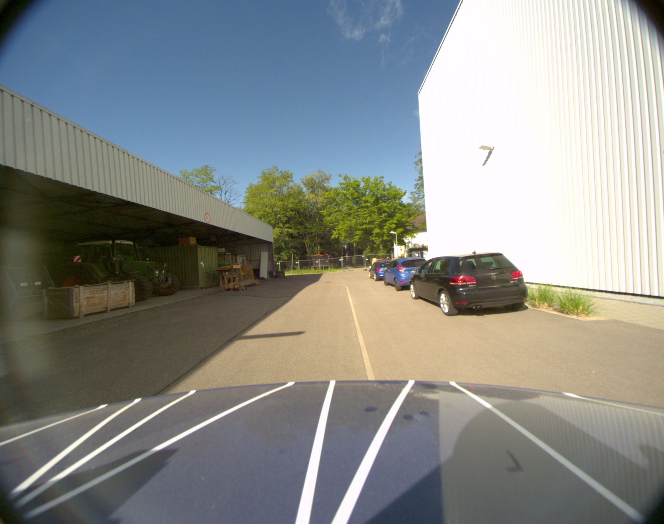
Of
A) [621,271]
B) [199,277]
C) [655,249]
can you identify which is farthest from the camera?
[199,277]

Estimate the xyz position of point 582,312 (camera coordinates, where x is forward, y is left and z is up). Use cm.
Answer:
(464, -496, -96)

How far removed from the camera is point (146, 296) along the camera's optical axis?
10.4m

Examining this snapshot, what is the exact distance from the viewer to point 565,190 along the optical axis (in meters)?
7.12

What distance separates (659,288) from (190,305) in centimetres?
1428

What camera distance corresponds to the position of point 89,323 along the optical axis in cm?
709

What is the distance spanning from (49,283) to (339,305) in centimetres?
1076

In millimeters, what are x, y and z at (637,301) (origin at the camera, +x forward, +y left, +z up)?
(5629, -7339, -892)

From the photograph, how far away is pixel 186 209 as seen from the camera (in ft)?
36.6

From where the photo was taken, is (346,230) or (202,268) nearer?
(202,268)

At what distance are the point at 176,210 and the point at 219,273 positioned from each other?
6240 millimetres

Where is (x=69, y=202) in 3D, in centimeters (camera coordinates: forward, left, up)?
(1062, 1204, 284)

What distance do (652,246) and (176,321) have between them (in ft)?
40.2

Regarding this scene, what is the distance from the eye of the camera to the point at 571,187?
694 centimetres

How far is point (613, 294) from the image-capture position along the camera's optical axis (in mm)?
6073

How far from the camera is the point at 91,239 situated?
18291 millimetres

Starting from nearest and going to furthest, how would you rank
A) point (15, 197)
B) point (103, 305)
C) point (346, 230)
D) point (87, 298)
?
point (87, 298) < point (103, 305) < point (15, 197) < point (346, 230)

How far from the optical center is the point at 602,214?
20.4 feet

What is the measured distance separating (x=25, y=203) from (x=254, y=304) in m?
11.7

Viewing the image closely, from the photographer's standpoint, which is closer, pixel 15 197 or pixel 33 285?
pixel 33 285

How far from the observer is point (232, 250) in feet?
84.2

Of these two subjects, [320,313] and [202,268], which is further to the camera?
[202,268]

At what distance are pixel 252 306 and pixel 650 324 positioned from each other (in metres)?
10.3
